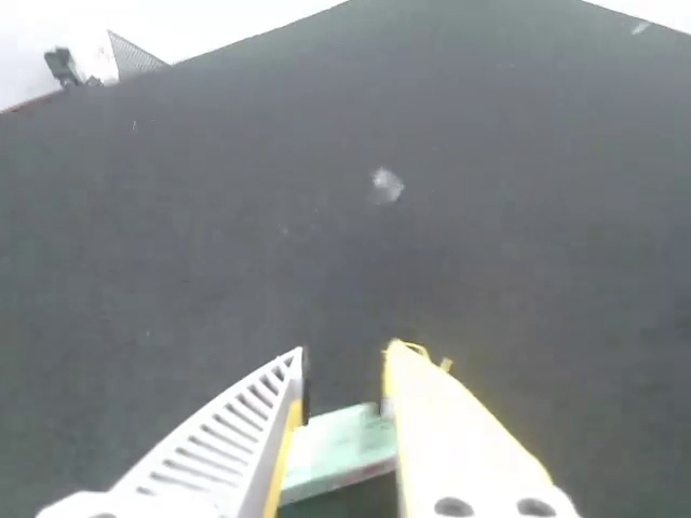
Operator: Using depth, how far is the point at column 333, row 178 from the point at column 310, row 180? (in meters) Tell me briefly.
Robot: Somewhere around 0.011 metres.
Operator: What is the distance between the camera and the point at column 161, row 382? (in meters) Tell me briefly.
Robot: It's 0.169 metres away.
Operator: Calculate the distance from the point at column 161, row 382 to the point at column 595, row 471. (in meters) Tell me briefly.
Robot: ~0.142 metres
